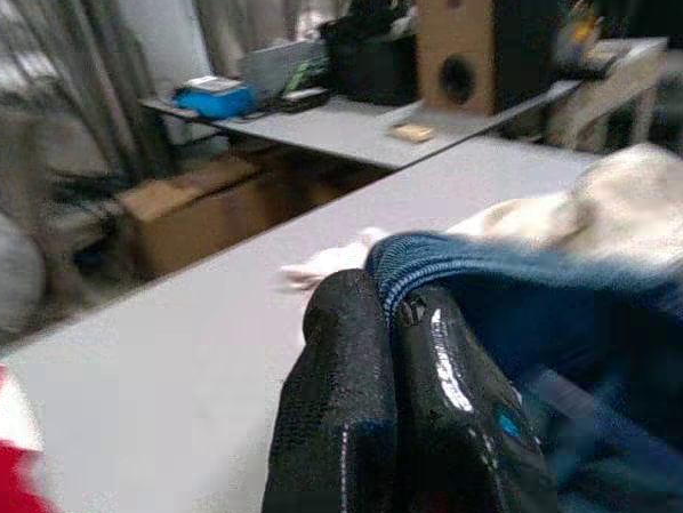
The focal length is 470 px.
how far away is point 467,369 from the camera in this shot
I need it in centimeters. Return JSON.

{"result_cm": 6.4}

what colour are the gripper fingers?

black

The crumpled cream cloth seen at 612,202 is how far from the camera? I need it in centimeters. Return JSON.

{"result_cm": 46.5}

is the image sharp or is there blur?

It's noticeably blurry, especially toward the edges.

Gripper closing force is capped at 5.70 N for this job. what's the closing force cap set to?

The closing force cap is 5.70 N.

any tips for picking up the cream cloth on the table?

pinch a raised fold, lift slowly

